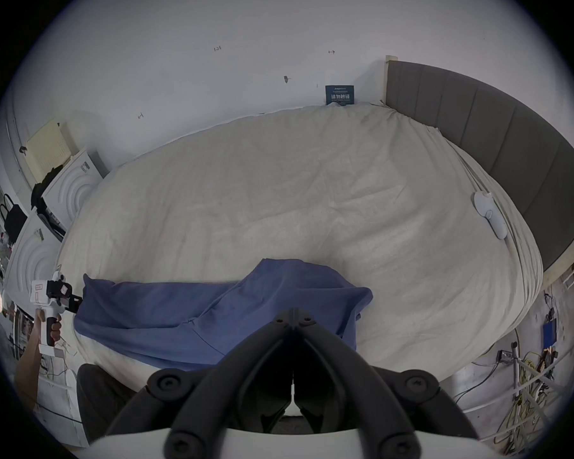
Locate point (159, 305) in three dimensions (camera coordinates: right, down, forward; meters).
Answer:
(-0.227, 0.131, 0.250)

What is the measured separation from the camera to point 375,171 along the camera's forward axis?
1.273 feet

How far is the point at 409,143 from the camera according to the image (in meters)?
0.45

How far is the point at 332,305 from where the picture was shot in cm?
20.4

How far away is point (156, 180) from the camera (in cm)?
54.4

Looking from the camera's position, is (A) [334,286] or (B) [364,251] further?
(B) [364,251]

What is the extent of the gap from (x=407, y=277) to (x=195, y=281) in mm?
348

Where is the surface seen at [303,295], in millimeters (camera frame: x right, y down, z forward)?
(20, 83, 215)

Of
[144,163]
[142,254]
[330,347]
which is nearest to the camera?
[330,347]

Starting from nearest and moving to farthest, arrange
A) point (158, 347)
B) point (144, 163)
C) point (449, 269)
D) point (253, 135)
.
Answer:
point (158, 347) < point (449, 269) < point (253, 135) < point (144, 163)

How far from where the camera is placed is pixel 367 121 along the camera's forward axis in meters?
0.60

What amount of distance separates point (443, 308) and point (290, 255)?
262 millimetres

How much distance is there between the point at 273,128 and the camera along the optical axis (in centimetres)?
64.7

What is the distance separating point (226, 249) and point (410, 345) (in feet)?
1.09

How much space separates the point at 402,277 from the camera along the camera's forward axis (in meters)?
0.23

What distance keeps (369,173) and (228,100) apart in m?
0.96

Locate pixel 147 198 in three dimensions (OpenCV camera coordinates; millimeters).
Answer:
(-461, -105, 477)

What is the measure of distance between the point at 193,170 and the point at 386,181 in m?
0.56

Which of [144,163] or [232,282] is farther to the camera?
[144,163]

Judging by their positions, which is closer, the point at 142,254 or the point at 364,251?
the point at 364,251

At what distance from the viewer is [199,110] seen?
2.872 feet

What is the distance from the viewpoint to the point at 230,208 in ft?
1.23

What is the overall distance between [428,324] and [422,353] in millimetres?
43
